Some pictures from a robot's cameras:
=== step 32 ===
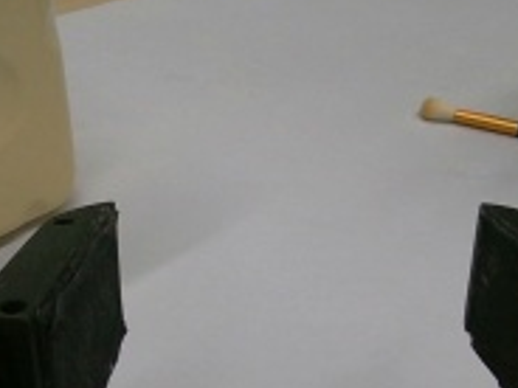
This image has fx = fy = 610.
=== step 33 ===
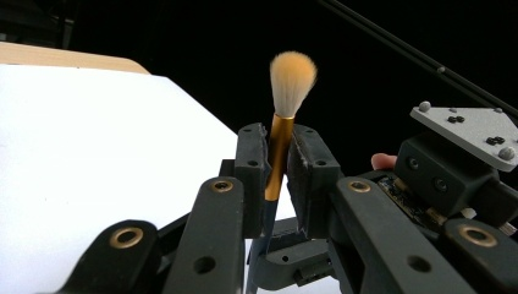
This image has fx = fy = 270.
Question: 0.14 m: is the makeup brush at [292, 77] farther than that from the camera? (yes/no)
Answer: No

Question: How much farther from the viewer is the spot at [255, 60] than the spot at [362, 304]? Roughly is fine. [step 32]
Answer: The range offset of the spot at [255, 60] beyond the spot at [362, 304] is 0.18 m.

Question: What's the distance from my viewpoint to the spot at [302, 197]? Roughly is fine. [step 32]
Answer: The depth of the spot at [302, 197] is 0.28 m.

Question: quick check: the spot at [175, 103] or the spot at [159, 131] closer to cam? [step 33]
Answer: Comparing the spot at [175, 103] with the spot at [159, 131], the nearer to the camera is the spot at [159, 131].

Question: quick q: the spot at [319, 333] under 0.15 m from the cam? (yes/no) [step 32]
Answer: No

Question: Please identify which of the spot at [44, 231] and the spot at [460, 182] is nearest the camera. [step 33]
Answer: Looking at the spot at [44, 231] and the spot at [460, 182], the camera sits closer to the spot at [460, 182].

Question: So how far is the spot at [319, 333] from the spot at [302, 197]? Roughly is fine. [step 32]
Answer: The distance of the spot at [319, 333] from the spot at [302, 197] is about 0.08 m.

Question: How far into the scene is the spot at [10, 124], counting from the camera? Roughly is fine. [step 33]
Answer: The range from the camera to the spot at [10, 124] is 0.26 m.

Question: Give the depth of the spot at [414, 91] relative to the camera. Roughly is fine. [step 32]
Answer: The spot at [414, 91] has a depth from the camera of 0.38 m.

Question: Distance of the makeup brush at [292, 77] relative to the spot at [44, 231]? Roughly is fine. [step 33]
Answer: A straight line from the spot at [44, 231] to the makeup brush at [292, 77] would be 0.23 m long.

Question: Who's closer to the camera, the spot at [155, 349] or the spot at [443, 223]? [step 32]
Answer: Out of the spot at [155, 349] and the spot at [443, 223], closest to the camera is the spot at [155, 349].

